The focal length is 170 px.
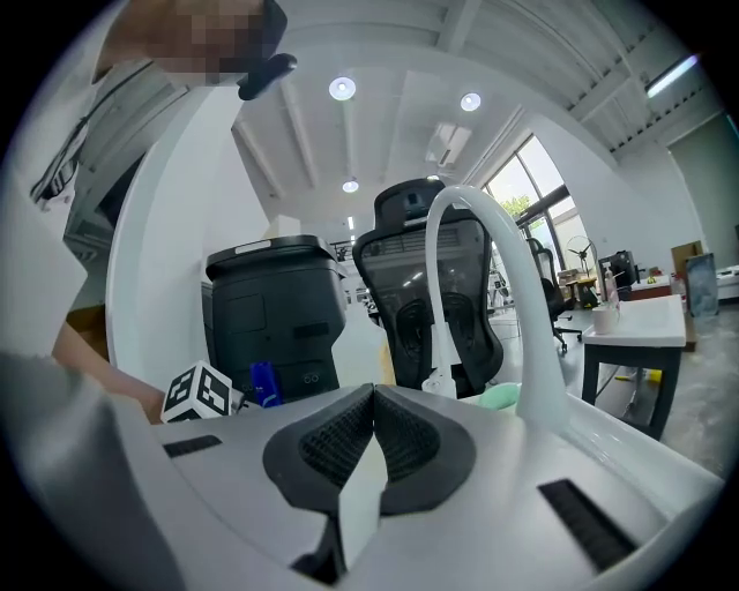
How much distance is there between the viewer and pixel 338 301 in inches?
25.35

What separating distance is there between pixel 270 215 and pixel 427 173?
6.202 metres

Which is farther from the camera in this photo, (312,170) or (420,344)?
(312,170)

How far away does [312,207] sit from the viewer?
5.982m

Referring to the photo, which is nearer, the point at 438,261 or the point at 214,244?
the point at 438,261

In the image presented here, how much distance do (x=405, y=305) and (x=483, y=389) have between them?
1.426 feet

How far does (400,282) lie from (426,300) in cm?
12.7

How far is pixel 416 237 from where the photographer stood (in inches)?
23.04

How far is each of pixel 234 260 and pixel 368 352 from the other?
60.1 cm

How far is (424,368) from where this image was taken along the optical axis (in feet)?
1.929

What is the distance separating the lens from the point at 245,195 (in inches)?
84.37

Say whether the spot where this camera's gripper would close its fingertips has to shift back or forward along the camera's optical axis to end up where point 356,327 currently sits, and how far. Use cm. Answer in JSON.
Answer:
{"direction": "forward", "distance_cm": 15.0}

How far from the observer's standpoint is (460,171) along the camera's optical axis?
492.0 centimetres

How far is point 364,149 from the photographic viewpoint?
183.30 inches

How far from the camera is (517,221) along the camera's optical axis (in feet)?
13.473

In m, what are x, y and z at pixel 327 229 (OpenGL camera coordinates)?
(-1.733, 2.612, -6.268)

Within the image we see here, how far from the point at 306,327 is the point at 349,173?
6.807 m

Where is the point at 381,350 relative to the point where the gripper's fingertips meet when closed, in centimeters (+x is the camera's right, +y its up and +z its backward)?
(1.9, -1.9, -12.7)

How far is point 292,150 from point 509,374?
729.2 centimetres

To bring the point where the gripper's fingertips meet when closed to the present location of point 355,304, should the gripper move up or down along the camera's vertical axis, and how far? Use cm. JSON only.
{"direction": "up", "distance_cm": 4.3}

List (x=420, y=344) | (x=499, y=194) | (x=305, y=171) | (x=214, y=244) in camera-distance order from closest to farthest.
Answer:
(x=420, y=344), (x=214, y=244), (x=499, y=194), (x=305, y=171)

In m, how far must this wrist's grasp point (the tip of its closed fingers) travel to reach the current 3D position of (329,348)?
0.502

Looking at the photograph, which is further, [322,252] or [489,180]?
[489,180]

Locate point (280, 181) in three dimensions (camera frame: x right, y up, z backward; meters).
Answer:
(-3.407, 4.258, -5.271)

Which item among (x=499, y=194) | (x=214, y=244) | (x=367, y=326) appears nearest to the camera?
(x=367, y=326)

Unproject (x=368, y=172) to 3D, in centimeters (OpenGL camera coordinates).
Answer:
(-15.0, 462.1, -563.2)

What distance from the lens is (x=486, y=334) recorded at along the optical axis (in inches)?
24.57
